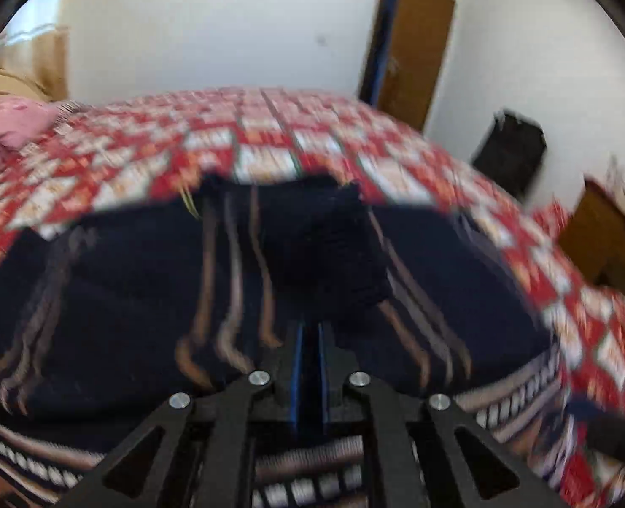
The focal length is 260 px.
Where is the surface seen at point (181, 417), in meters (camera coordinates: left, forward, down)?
(0.037, 0.054, 0.045)

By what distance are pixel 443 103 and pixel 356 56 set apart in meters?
1.028

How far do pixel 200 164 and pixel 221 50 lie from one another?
186.5cm

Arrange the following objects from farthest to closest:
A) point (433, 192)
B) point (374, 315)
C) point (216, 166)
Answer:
1. point (433, 192)
2. point (216, 166)
3. point (374, 315)

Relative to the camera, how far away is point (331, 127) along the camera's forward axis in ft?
1.796

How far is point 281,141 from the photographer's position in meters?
0.410

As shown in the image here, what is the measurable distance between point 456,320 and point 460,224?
0.145 m

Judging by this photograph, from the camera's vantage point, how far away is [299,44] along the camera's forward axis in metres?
1.593

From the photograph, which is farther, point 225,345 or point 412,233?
point 412,233

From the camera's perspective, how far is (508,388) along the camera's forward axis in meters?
0.130

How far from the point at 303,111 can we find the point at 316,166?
1.394ft

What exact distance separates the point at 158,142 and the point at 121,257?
354 mm

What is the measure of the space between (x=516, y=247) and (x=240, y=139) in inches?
18.40

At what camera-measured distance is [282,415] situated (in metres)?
0.062

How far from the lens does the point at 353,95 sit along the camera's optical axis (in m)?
2.071

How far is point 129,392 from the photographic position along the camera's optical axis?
8.7 centimetres

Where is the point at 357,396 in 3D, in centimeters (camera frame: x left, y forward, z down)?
(-1.4, 6.9, 4.3)

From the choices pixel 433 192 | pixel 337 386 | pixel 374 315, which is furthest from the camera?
pixel 433 192

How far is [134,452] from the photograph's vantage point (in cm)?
3.9

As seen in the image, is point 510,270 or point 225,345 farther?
point 510,270

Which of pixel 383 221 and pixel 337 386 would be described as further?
pixel 383 221

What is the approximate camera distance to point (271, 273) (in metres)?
0.158

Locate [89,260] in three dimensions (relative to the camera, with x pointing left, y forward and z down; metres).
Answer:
(0.159, 0.132, 0.002)
